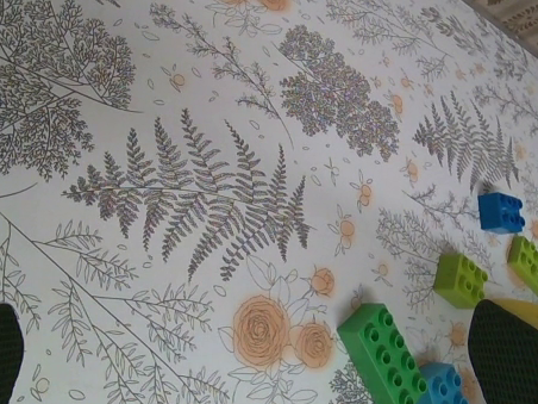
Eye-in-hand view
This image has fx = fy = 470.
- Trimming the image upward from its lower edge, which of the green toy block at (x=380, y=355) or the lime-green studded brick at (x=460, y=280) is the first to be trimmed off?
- The green toy block
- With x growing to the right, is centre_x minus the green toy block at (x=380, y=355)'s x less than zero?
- Yes
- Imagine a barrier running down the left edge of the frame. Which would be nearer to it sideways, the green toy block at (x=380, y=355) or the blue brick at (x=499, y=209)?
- The green toy block
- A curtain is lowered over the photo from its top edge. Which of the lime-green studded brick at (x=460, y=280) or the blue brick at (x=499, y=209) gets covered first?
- The blue brick
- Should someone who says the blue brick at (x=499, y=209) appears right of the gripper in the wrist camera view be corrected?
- No
